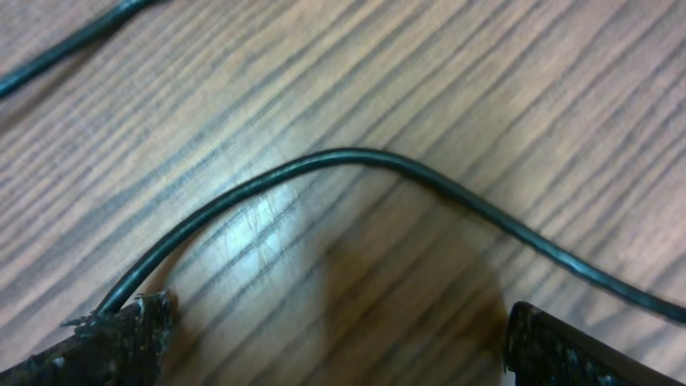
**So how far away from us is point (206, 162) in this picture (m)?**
0.104 meters.

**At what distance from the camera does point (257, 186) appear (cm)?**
10.1 centimeters.

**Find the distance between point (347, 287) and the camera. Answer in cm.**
10.0 centimeters.

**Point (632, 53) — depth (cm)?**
10.8 centimeters.

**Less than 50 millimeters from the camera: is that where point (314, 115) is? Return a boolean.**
False

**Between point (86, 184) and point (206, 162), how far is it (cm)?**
3.6 centimeters.

